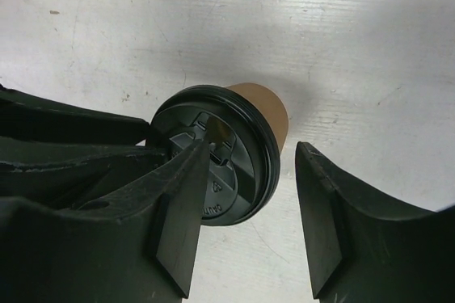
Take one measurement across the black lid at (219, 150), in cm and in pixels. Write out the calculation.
True span ≈ 8.4 cm
Edge pixels: (178, 92), (260, 208)
Apparent span = √((260 − 178)² + (208 − 92)²) = 142 px
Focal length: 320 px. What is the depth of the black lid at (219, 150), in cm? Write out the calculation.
Depth = focal length × true span / apparent span = 320 × 8.4 / 142 = 18.9 cm
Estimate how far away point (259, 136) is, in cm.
17.7
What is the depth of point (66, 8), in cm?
31.3
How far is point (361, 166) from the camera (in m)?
0.264
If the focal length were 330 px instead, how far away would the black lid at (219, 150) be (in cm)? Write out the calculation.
Depth = focal length × true span / apparent span = 330 × 8.4 / 142 = 19.5 cm
